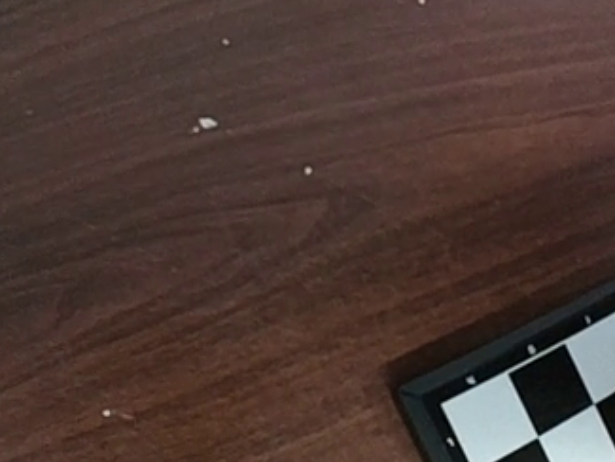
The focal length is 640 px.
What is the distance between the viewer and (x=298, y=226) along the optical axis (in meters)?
0.293

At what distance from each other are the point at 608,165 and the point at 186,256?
22.2 cm

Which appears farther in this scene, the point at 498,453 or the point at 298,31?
the point at 298,31

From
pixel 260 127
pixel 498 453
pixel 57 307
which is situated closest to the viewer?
pixel 498 453

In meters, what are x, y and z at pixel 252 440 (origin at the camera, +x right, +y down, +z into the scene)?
(-0.025, 0.089, 0.263)

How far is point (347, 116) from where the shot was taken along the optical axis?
31.2 centimetres

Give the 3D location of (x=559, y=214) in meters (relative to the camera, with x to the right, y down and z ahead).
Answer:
(0.126, -0.008, 0.303)

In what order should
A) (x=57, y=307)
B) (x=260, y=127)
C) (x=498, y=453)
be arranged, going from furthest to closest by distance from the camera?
(x=260, y=127) → (x=57, y=307) → (x=498, y=453)

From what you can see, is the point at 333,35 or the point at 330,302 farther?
the point at 333,35

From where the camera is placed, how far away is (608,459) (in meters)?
0.250

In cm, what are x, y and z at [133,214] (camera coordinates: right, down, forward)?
(-8.1, -0.7, 29.1)

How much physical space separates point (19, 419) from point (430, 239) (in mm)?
207

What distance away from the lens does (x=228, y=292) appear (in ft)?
0.926

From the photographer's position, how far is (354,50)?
324 mm

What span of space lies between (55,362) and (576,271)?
250 mm

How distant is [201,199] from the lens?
0.295 m

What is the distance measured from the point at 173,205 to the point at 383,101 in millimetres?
116

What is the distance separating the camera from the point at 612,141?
31.8cm

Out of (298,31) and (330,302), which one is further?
(298,31)

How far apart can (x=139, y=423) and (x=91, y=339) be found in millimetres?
42

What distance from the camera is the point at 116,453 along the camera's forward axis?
0.846 ft

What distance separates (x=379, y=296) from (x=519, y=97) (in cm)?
13.4

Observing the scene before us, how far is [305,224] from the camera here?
0.294 meters
